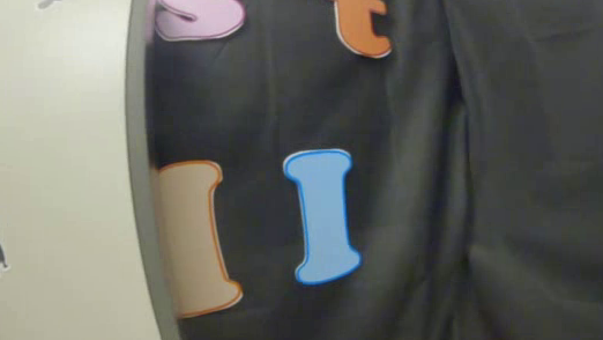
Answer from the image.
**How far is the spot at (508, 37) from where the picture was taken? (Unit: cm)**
80.3

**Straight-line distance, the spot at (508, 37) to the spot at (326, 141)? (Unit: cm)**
58.3

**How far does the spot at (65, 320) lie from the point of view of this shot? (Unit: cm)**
21.7

